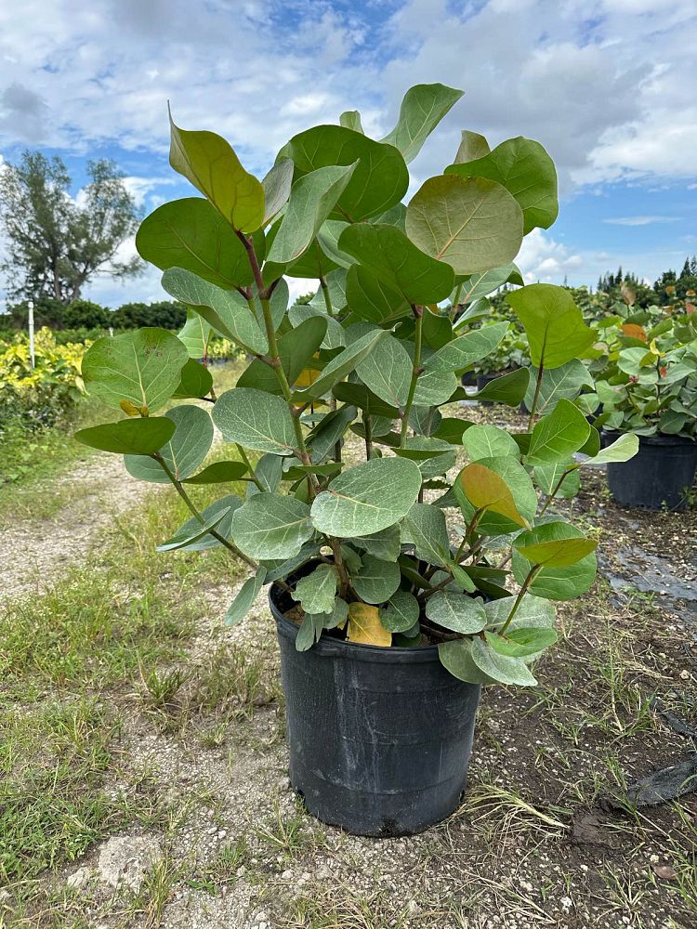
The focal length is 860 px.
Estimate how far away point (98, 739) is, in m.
2.108
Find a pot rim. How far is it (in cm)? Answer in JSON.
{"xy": [352, 647], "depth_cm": 160.3}
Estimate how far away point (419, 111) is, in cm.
143.1
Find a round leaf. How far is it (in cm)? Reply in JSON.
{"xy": [466, 222], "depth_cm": 125.7}
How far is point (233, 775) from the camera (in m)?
2.005
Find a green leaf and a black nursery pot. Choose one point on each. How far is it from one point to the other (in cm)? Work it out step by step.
Green leaf: at (366, 176), depth ≈ 136.2 cm
Black nursery pot: at (374, 731), depth ≈ 168.2 cm
Gap in the image plane ≈ 98.2 cm
Depth gap = 168.2 - 136.2 = 32.0 cm
Distance = √(gap in the image plane² + depth gap²) = √(98.2² + 32.0²) = 103.3 cm
